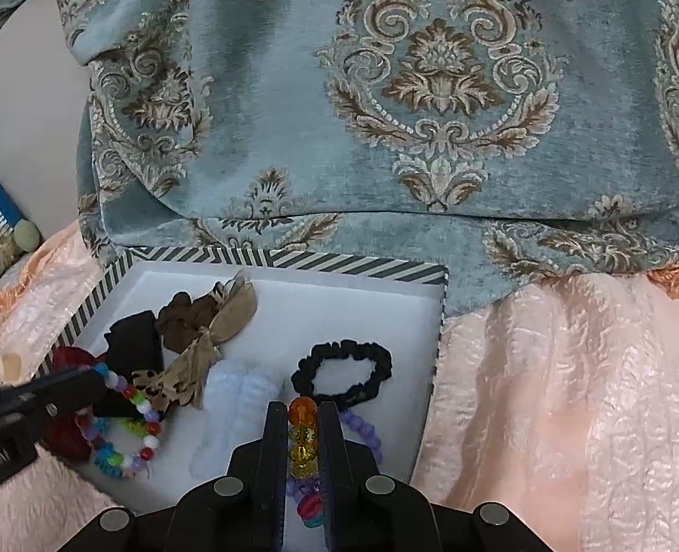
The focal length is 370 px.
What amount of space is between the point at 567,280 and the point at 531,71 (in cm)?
17.5

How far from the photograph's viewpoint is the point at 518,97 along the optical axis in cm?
26.1

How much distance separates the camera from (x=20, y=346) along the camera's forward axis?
0.34m

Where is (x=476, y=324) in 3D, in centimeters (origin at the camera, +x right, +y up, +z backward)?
(10.6, -3.4, -26.8)

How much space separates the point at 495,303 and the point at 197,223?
0.32 meters

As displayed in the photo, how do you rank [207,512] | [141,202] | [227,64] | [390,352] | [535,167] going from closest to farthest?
[207,512], [390,352], [535,167], [227,64], [141,202]

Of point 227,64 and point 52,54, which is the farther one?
point 52,54

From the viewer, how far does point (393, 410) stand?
0.727 ft

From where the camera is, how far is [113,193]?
0.39m

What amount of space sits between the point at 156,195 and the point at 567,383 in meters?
0.45

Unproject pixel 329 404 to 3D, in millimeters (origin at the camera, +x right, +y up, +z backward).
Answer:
(-3, -43, -117)

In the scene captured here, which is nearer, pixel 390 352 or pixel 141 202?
pixel 390 352

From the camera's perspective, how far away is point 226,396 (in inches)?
8.09

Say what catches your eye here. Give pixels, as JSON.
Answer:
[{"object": "rainbow bead bracelet", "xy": [304, 453]}, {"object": "mixed bracelet", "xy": [138, 405]}]

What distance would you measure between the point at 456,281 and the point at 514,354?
89mm

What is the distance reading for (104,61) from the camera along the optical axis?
0.999ft

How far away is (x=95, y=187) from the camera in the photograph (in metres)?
0.41

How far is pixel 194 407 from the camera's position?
243 millimetres
